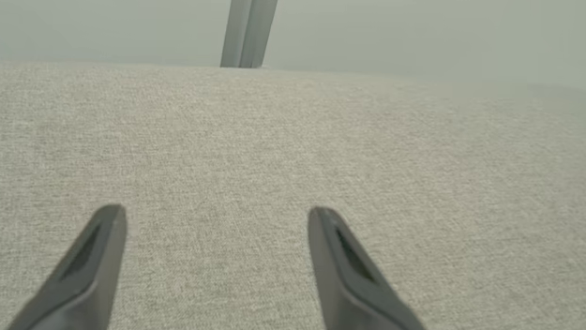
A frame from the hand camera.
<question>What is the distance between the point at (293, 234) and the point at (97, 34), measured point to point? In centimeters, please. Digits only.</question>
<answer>51.6</answer>
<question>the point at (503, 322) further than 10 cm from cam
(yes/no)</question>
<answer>yes</answer>
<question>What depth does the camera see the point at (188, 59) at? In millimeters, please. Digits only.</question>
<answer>683</answer>
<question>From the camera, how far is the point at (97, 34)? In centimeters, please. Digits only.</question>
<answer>60.5</answer>
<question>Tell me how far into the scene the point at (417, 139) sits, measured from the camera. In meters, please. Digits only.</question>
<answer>0.343</answer>
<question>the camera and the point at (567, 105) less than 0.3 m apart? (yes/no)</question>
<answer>no</answer>
